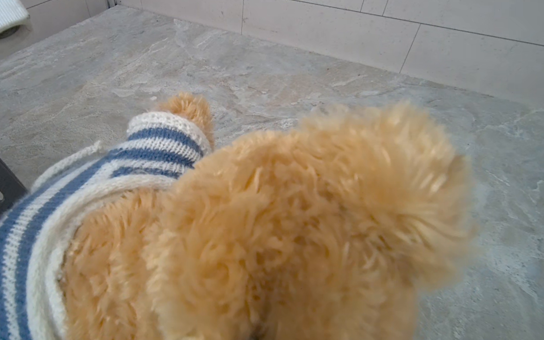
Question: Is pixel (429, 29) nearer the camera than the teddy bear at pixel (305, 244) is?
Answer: no

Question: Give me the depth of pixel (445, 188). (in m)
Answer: Somewhere near 0.087m.

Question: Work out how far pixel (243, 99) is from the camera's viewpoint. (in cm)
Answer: 48.6cm from the camera.

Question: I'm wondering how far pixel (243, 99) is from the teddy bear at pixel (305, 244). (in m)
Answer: The distance is about 0.423m.

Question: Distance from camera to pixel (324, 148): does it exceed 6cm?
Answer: yes

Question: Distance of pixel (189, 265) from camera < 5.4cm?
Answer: no

